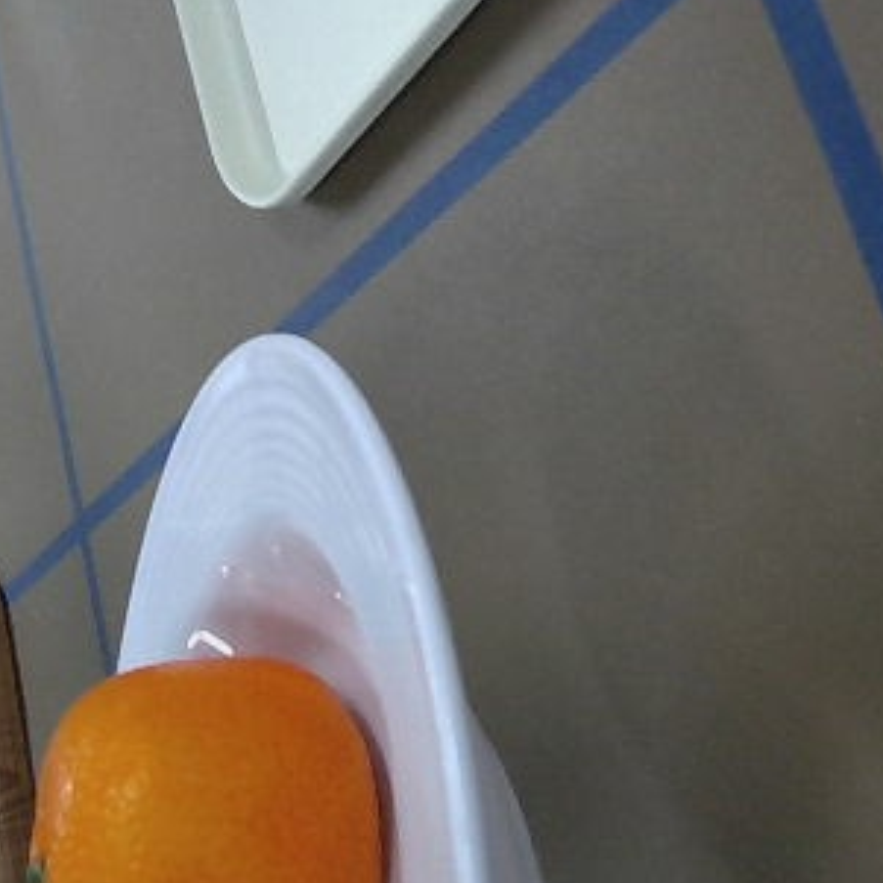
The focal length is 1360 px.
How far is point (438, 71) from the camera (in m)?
0.333
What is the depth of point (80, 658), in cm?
58.6
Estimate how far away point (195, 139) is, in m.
0.455
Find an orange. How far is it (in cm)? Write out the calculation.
Location: (206, 858)
Endpoints: (30, 869), (382, 869)
Size in the image = 382 - 30 = 352 px
True size: about 5.2 cm
Distance from the camera = focal length * true size / size in the image = 1360 * 5.2 / 352 = 20.1 cm
